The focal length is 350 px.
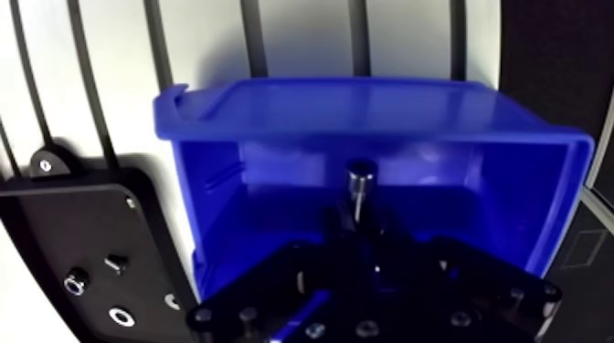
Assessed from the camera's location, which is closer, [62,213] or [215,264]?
[215,264]

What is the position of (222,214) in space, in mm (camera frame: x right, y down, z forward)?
(-38, 21, 185)

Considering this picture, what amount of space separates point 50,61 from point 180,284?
0.17 m

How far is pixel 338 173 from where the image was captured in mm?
187

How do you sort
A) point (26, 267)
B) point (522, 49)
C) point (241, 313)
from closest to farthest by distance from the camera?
point (241, 313)
point (26, 267)
point (522, 49)

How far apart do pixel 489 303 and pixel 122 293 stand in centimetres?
25.7

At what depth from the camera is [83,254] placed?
23.1 cm

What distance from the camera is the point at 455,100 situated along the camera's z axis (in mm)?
130

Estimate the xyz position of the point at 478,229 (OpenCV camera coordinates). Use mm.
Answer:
(106, 31, 181)

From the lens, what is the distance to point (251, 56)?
16.5cm

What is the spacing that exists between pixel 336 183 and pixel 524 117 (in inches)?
4.12

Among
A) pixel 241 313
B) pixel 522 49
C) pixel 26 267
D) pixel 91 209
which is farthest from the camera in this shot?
pixel 522 49

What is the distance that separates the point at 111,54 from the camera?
6.41 inches

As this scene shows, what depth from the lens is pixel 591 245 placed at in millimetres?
1262

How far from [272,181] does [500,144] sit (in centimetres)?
12.3

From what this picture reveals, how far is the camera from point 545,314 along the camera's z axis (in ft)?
0.29

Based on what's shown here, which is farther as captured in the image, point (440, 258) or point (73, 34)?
point (73, 34)

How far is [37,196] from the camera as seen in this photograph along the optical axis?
0.682 feet

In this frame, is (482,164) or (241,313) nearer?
(241,313)

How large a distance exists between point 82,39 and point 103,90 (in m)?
0.03

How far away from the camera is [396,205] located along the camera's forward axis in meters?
0.19

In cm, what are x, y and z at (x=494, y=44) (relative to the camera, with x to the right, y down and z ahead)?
(10.3, -6.7, 14.9)

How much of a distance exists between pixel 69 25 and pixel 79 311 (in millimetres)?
258
